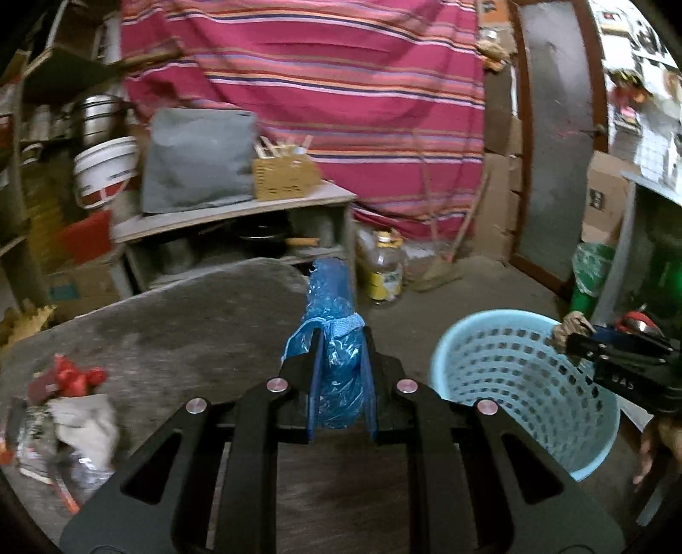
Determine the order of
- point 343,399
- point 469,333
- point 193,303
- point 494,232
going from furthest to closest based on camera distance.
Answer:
point 494,232
point 193,303
point 469,333
point 343,399

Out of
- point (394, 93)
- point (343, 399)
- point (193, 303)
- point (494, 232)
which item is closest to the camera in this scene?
point (343, 399)

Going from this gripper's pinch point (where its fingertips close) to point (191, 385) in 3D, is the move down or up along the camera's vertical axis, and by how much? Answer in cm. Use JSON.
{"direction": "down", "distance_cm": 8.8}

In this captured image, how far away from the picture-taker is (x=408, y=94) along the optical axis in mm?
1052

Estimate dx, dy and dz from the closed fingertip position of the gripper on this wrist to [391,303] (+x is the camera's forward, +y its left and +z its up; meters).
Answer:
(1.088, -0.234, -0.115)

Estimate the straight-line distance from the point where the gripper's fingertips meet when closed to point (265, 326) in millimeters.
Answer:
214

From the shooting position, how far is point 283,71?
0.85 meters

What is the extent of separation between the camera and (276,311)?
34.6cm

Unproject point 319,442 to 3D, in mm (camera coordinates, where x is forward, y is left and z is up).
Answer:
(183, 18, -140)

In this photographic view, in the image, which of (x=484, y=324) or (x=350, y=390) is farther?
(x=484, y=324)

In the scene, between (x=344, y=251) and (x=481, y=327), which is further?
(x=344, y=251)

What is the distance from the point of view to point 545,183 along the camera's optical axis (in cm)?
110.9

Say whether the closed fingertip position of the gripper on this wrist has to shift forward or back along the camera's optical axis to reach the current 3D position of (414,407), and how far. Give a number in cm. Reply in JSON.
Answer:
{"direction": "back", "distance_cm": 6.7}

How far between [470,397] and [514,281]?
4.191 ft

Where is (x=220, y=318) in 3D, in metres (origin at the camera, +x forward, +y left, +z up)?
(0.337, 0.169, -0.065)

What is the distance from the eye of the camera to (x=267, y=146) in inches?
28.03

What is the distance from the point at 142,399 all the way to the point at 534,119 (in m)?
1.87

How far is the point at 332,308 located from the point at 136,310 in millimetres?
411

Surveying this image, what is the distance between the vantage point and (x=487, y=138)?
1.31 meters

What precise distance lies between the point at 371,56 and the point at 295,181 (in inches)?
31.31

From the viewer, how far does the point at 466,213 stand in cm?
145.5

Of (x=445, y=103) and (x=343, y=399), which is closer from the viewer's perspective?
(x=343, y=399)

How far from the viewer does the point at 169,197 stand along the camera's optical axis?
0.77 m

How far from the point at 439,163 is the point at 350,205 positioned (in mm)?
795

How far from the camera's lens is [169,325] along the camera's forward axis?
0.32 metres

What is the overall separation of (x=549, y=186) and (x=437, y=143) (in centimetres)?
71.0

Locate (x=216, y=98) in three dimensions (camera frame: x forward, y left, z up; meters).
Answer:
(0.825, 0.517, 0.716)
